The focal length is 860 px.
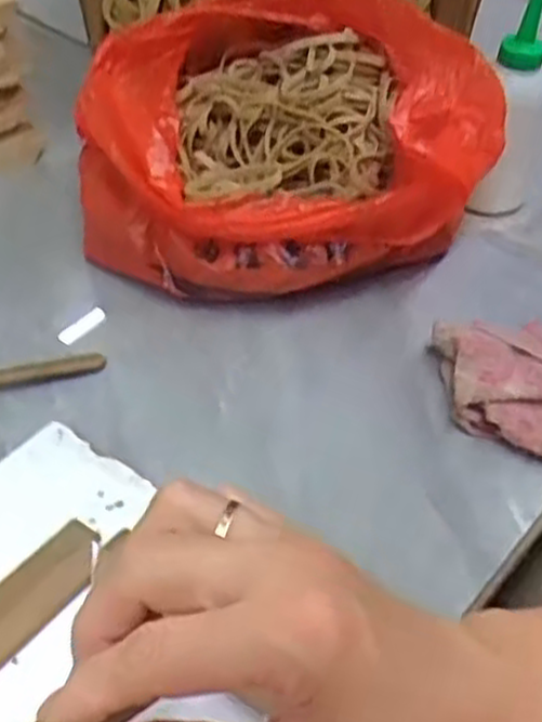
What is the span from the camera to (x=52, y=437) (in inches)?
18.36

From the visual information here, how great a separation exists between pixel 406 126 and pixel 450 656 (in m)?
0.32

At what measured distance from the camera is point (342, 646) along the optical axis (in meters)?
0.23

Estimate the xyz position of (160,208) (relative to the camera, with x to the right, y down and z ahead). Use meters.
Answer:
(-0.065, -0.089, 0.514)

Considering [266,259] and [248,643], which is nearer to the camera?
[248,643]

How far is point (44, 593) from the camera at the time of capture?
39.1cm

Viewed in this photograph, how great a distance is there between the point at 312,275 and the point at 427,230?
0.07 metres

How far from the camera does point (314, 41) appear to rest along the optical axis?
0.59m

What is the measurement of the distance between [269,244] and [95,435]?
0.15 m

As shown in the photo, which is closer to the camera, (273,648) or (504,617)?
(273,648)

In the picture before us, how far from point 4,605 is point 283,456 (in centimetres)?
16.4

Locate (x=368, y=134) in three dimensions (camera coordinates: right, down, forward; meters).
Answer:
(0.062, -0.143, 0.564)

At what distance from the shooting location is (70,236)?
1.933 ft

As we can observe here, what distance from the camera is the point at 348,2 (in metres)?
0.58

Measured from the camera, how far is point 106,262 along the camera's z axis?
0.56 m

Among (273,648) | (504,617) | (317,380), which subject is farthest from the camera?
(317,380)

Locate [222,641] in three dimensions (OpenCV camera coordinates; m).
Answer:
(-0.013, 0.075, 0.228)

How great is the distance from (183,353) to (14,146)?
0.727ft

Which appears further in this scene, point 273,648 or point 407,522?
point 407,522

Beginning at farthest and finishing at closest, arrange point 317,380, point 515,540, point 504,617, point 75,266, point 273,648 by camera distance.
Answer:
point 75,266
point 317,380
point 515,540
point 504,617
point 273,648

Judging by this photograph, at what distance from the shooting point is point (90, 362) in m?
0.50

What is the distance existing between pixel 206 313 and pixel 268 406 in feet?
0.29

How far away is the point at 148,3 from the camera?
24.98 inches
